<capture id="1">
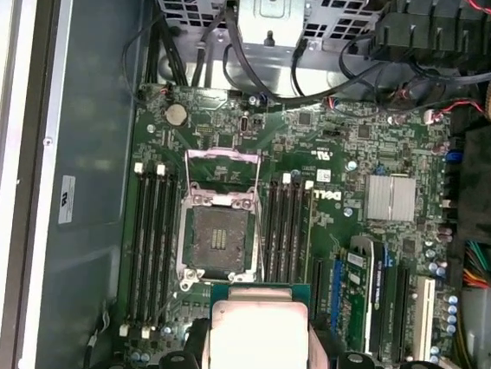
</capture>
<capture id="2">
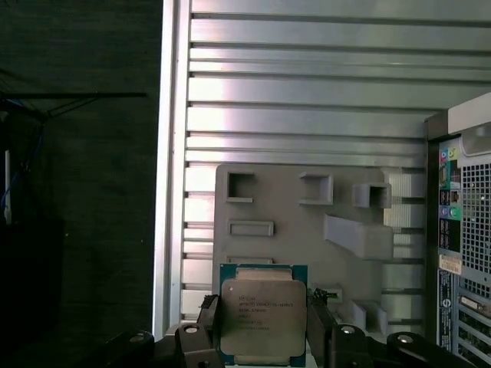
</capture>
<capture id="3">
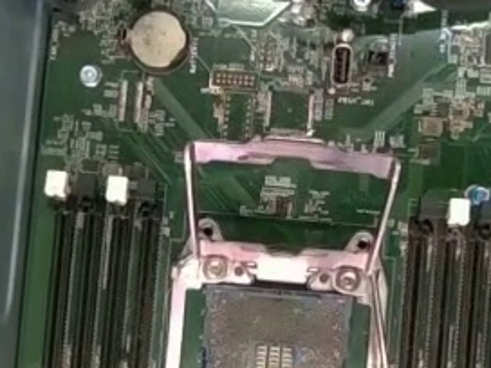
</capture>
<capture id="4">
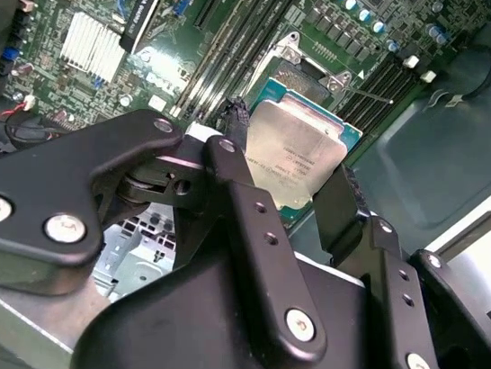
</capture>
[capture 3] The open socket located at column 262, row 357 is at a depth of 9.9 inches.
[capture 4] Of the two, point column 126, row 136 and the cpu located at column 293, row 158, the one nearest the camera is point column 126, row 136.
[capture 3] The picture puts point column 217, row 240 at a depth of 9.8 inches.
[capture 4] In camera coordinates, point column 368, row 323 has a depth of 3.2 inches.
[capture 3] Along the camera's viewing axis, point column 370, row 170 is 10.0 inches out.
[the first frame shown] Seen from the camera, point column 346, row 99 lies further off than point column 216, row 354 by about 7.4 inches.
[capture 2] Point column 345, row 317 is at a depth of 15.1 inches.
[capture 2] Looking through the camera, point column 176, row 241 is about 15.6 inches away.
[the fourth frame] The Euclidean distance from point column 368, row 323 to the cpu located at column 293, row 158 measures 3.1 inches.
